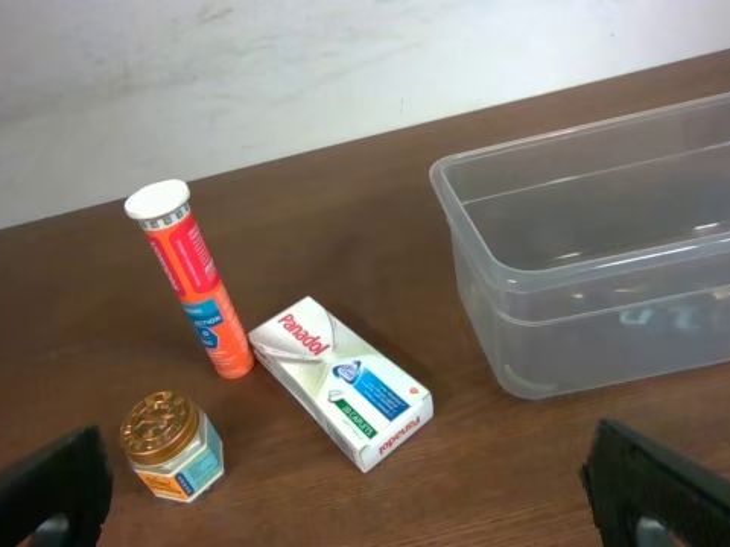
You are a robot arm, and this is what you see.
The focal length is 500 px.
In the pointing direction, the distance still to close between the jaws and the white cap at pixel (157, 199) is 178 mm.
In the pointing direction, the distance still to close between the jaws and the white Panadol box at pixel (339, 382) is 154 mm.
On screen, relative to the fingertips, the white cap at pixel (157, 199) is higher.
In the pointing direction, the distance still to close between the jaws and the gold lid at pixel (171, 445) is 109 mm.
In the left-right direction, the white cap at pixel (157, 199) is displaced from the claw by 102 mm left.
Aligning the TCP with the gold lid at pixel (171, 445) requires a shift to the left.
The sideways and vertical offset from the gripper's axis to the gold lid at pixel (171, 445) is 89 mm left and 110 mm down.
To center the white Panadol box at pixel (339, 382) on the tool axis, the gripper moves 7 mm left and 105 mm down.
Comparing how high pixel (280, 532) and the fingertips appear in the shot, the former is lower.
